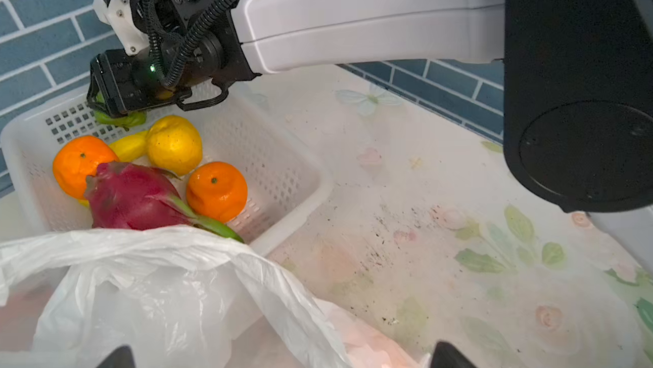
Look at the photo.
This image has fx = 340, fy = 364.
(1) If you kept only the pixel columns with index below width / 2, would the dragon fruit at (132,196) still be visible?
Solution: yes
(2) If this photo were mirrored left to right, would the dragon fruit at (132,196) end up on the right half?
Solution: yes
